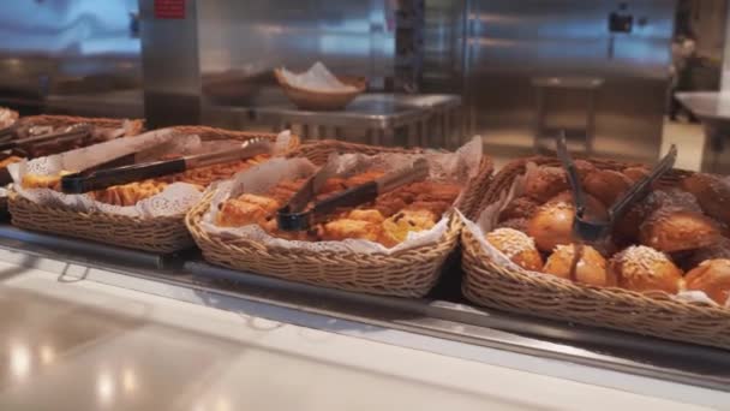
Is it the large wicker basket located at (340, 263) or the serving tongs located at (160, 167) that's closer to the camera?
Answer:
the large wicker basket
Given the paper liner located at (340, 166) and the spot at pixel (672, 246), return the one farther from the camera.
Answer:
the paper liner located at (340, 166)
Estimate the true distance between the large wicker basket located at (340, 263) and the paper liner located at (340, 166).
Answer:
32 cm
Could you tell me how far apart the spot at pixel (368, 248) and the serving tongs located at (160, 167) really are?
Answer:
40 cm
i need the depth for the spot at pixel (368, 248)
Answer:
137 cm
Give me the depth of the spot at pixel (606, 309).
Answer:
130 cm
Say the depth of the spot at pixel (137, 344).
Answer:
138 cm
